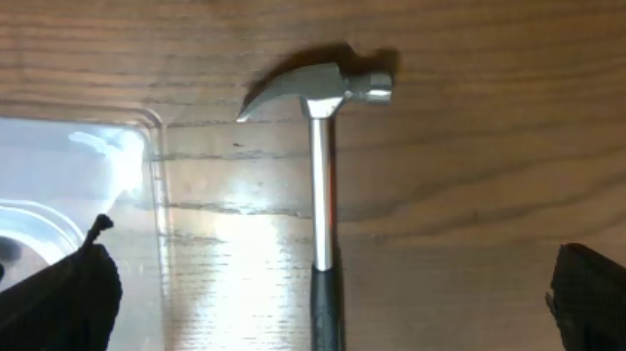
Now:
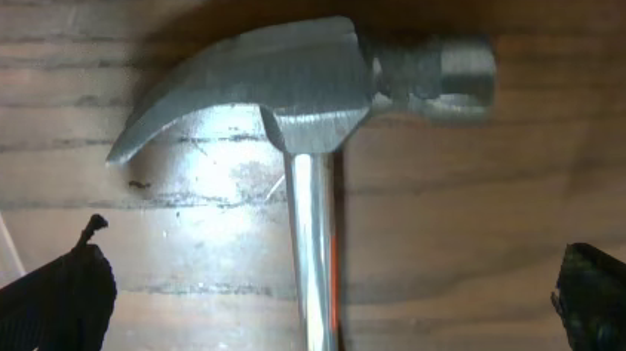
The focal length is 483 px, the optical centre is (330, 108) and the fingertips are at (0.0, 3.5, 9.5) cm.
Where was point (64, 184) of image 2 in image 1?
[202, 145]
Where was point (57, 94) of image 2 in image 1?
[210, 98]
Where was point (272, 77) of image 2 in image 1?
[304, 84]
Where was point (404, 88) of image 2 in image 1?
[357, 88]
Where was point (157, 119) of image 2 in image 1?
[255, 104]
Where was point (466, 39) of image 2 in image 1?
[380, 71]
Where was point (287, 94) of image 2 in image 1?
[310, 90]
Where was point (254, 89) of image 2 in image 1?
[298, 89]
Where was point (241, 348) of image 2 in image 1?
[277, 254]
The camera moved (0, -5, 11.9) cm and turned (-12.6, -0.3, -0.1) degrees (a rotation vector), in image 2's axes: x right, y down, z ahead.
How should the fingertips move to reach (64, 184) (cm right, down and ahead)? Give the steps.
Match in image 1: (202, 145)
Lens distortion: small
With the camera's turn undone = (202, 145) rotated by (12.6, 0.3, 0.1) degrees = (204, 38)
Disparity in y = 38 − 184 = -146 px
Pixels from centre = 38 − 108 = -70 px
Depth = (focal length × move down − pixels from centre × move ahead) / disparity = (483 × (-5) − (-70) × 11.9) / (-146) = (-2415 − (-833)) / (-146) = -1582 / (-146) = 10.8 cm
Right of the camera = (x − centre x) × depth / focal length = (64 − 330) × 10.8 / 483 = -5.9 cm
Down from the camera = (y − centre y) × depth / focal length = (184 − 108) × 10.8 / 483 = 1.7 cm
From the fingertips = (right, down, depth) − fingertips = (-5.9, 1.7, 10.8) − (0.0, 3.5, 9.5) = (-5.9, -1.8, 1.3) cm
Is that point where the fingertips would close? no
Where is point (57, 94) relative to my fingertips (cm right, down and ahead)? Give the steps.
Match in image 1: (210, 98)
Lens distortion: small
With the camera's turn undone = (210, 98) rotated by (12.6, 0.3, 0.1) degrees = (209, -11)
Disparity in x = 209 − 57 = 152 px
Pixels from centre = 209 − 330 = -121 px
Depth = (focal length × move right − pixels from centre × move ahead) / disparity = (483 × 0 − (-121) × 11.9) / 152 = (0 − (-1439.9)) / 152 = 1439.9 / 152 = 9.5 cm
Right of the camera = (x − centre x) × depth / focal length = (57 − 330) × 9.5 / 483 = -5.4 cm
Down from the camera = (y − centre y) × depth / focal length = (94 − 108) × 9.5 / 483 = -0.3 cm
From the fingertips = (right, down, depth) − fingertips = (-5.4, -0.3, 9.5) − (0.0, 3.5, 9.5) = (-5.4, -3.8, 0.0) cm
Is that point where the fingertips would close? no
